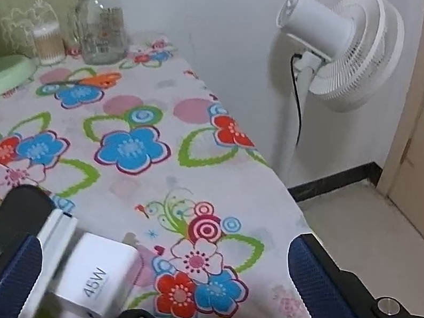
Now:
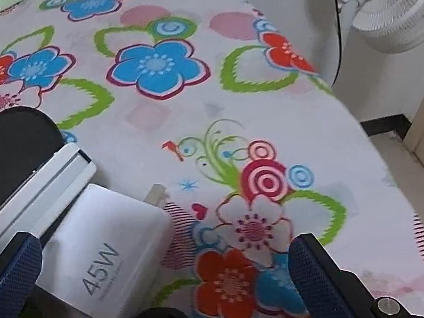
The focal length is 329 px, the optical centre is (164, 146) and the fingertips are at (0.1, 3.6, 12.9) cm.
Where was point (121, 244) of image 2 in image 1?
[108, 268]
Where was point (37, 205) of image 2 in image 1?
[49, 247]
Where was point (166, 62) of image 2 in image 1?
[138, 145]
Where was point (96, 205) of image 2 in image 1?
[89, 245]
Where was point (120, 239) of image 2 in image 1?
[107, 265]
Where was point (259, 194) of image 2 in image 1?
[200, 237]
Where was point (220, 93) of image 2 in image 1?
[178, 168]
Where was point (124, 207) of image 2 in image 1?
[109, 246]
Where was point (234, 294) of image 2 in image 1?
[181, 301]
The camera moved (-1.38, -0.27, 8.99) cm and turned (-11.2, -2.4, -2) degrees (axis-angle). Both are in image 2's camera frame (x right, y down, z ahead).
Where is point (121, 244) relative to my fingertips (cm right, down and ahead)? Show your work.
Match in image 1: (108, 268)
Lens distortion: too large to triangulate
Estimated depth ≈ 13.2 cm
Right of the camera ≈ -1.8 cm
Down from the camera ≈ 4.1 cm
From the fingertips = (right, down, depth) - fingertips = (-1.8, 4.1, 13.2) - (0.1, 3.6, 12.9) = (-1.9, 0.5, 0.3) cm
If I closed now, would that point be between the fingertips? yes
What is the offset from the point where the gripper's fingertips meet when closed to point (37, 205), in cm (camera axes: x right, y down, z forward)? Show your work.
Match in image 1: (49, 247)
Lens distortion: too large to triangulate
Estimated depth ≈ 13.1 cm
Right of the camera ≈ -5.4 cm
Down from the camera ≈ 2.5 cm
From the fingertips = (right, down, depth) - fingertips = (-5.4, 2.5, 13.1) - (0.1, 3.6, 12.9) = (-5.5, -1.1, 0.2) cm
If I closed now, would that point be between the fingertips? no
